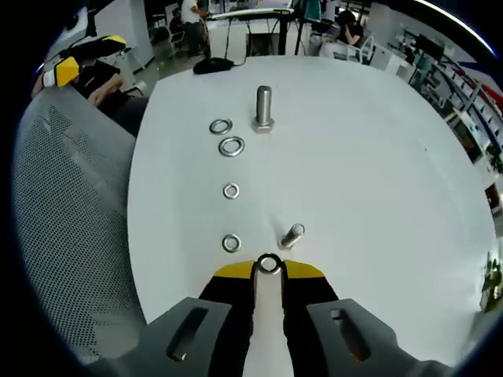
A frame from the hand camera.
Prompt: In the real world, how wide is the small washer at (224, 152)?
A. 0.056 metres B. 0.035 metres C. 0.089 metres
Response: B. 0.035 metres

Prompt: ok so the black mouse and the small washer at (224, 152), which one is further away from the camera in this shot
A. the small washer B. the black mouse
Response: B. the black mouse

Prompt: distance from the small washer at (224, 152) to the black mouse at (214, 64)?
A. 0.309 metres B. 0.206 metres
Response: A. 0.309 metres

